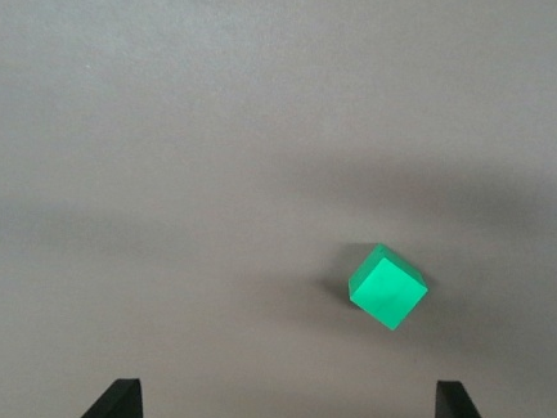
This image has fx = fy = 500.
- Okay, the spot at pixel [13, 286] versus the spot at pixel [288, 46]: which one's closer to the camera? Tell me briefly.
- The spot at pixel [288, 46], by the look of it.
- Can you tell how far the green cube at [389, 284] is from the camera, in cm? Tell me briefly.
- Somewhere near 28.9 cm.
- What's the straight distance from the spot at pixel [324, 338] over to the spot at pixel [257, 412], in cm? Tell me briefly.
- Around 7.4 cm, point to point.
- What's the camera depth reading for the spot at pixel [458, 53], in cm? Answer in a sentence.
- It's 28.8 cm away.
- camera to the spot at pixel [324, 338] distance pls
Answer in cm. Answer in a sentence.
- The camera is 33.2 cm from the spot at pixel [324, 338].
